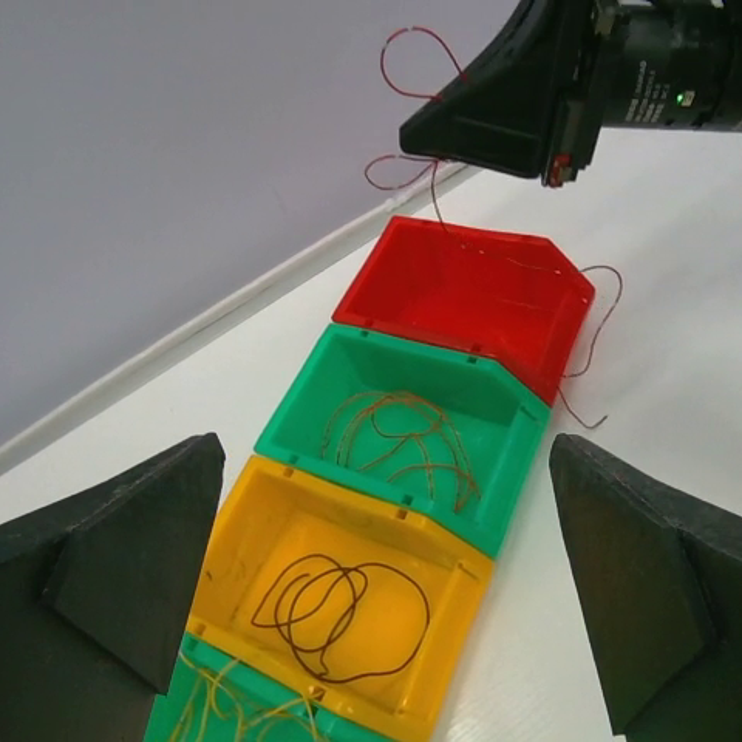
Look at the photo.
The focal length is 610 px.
Looking down the gripper's axis, how far ahead of the tips is the yellow bin @ column 337, row 591 in cm? 7.5 cm ahead.
I'd like the distance from the camera to the red plastic bin @ column 503, row 297. Answer in cm. About 53.7 cm.
Does reaching the yellow bin @ column 337, row 591 mean moving the hand left or right? Left for the yellow bin @ column 337, row 591.
Is the red plastic bin @ column 503, row 297 sitting left or right of the fingertips? Pretty sure it's right.
